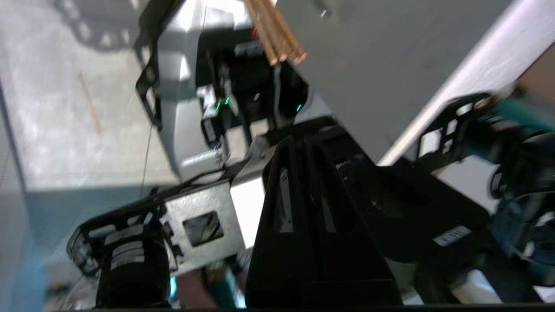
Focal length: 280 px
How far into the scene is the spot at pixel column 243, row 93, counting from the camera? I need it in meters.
Maybe 0.789 meters.
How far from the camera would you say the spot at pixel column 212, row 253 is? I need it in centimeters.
It's 48.2 centimeters away.
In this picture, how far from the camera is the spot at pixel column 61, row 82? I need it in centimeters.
Approximately 82.6 centimeters.
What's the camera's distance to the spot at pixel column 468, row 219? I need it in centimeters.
It's roughly 33.9 centimeters from the lens.
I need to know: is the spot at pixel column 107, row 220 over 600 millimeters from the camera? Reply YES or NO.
NO
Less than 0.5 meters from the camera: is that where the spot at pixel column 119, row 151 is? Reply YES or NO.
NO
